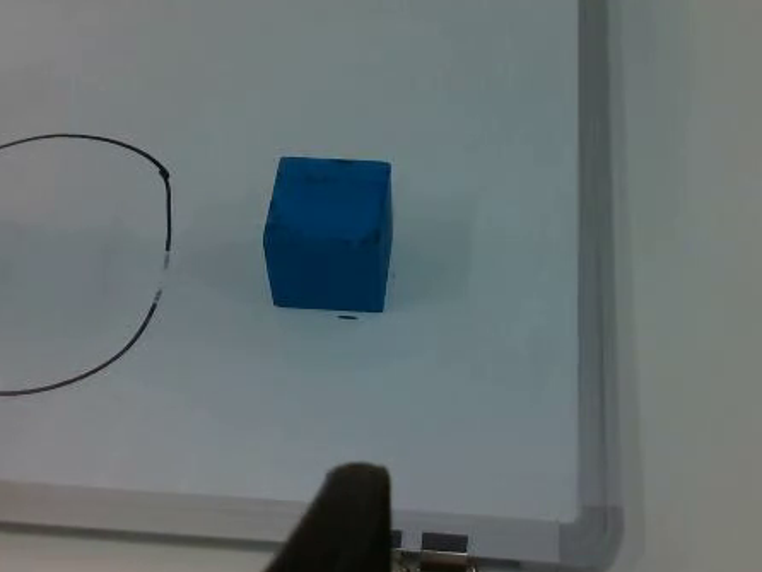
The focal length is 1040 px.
width of the blue cube?
5.4 cm
How long would a straight line from the metal binder clip at (x=438, y=569) to the blue cube at (x=330, y=233) be?
14.1 cm
i need the depth for the metal binder clip
39.4 cm
